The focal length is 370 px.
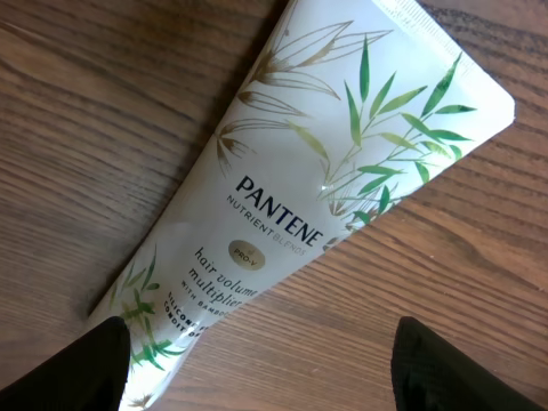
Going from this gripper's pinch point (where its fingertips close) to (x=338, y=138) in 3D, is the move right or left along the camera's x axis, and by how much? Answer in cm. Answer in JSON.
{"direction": "right", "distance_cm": 2.5}

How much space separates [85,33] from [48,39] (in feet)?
0.04

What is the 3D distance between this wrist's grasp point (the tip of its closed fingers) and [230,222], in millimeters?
36

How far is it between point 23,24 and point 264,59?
8.0 centimetres

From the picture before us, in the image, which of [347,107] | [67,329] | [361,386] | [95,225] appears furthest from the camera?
[361,386]

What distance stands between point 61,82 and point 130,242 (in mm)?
72

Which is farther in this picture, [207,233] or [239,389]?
[239,389]

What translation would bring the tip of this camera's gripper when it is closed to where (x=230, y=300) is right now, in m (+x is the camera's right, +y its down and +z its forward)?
(-0.008, -0.002, 0.027)

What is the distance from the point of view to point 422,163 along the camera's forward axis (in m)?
0.12

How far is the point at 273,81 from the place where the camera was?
0.346ft

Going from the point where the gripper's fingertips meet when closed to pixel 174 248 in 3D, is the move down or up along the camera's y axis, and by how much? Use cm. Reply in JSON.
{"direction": "up", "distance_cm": 1.9}

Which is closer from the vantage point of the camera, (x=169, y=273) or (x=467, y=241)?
(x=169, y=273)

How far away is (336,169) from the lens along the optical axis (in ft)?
0.36

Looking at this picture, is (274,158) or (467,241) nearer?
(274,158)

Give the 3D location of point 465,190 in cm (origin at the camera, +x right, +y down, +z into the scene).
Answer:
(7.5, -0.6, 15.0)

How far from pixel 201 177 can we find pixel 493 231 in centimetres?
12.5

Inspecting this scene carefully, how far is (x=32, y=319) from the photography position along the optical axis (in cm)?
19.3

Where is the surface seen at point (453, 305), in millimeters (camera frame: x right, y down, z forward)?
(88, 49, 186)

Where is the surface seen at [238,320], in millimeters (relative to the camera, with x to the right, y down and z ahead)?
(-19, 60, 193)

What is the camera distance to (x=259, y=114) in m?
0.11

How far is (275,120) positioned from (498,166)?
93 mm

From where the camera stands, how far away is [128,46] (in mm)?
119

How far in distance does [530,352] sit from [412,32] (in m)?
0.19

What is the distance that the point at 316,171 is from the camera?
4.34 inches

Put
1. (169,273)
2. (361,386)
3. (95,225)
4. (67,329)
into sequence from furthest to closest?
(361,386) → (67,329) → (95,225) → (169,273)

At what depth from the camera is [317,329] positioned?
0.20 meters

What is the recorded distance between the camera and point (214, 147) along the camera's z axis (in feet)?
0.39
